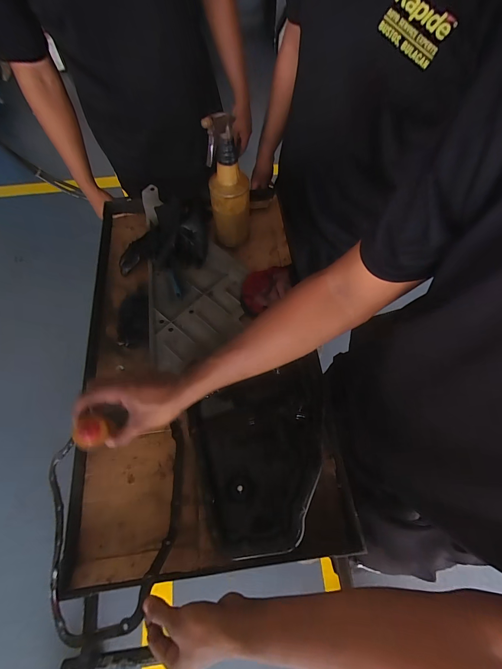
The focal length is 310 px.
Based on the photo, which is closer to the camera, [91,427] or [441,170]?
[441,170]

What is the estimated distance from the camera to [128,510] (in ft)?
1.730

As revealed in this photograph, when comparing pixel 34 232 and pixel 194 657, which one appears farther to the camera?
pixel 34 232

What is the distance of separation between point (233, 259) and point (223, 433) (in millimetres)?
418

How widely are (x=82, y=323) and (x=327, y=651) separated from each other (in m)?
2.264

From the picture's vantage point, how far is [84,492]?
1.763 ft

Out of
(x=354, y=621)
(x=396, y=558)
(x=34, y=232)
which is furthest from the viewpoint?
(x=34, y=232)

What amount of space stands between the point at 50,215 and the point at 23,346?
0.868m

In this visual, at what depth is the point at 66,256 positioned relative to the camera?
6.719 feet

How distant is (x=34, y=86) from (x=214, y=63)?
0.487 metres

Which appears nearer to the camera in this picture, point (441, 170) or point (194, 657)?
point (441, 170)

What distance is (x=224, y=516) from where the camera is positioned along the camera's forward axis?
1.656 ft

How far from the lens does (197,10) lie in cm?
74.2

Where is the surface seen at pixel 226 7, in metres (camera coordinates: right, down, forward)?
(-0.065, -0.850, 0.797)

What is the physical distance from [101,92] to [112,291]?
478 mm

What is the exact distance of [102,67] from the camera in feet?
2.259

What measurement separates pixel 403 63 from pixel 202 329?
553mm

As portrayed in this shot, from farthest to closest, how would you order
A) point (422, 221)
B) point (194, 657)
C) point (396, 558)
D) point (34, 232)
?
point (34, 232)
point (396, 558)
point (194, 657)
point (422, 221)

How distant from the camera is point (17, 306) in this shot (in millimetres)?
1863

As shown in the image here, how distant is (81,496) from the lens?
53.7 centimetres

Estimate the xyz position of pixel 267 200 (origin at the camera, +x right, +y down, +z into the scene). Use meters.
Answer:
(0.045, -0.362, 0.830)

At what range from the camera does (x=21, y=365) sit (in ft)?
6.313

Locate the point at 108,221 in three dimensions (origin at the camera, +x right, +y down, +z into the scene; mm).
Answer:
(-377, -300, 810)
